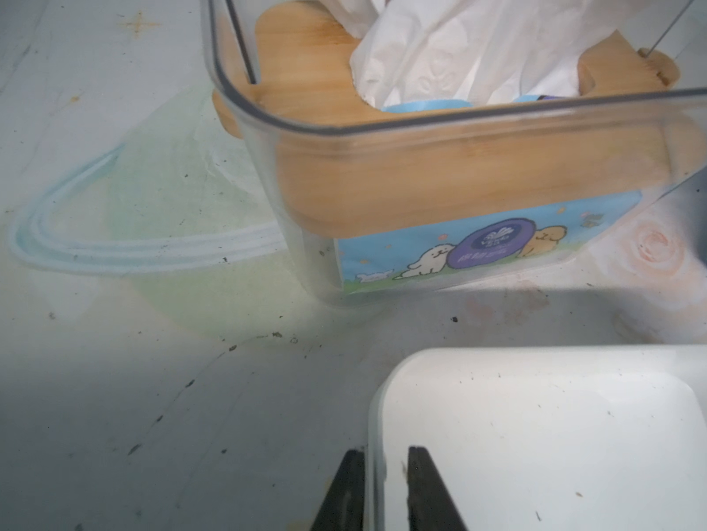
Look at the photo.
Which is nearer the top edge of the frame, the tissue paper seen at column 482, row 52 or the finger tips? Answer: The tissue paper seen at column 482, row 52
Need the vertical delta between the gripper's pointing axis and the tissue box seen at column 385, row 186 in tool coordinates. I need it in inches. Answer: Up: 2.9 inches
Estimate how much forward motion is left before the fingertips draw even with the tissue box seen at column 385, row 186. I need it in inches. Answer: About 1.0 inches
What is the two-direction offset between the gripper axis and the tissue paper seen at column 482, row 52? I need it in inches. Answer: Right: 1.2 inches, up: 4.2 inches
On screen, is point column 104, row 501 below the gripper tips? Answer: Yes
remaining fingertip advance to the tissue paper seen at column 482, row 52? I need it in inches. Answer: About 2.3 inches
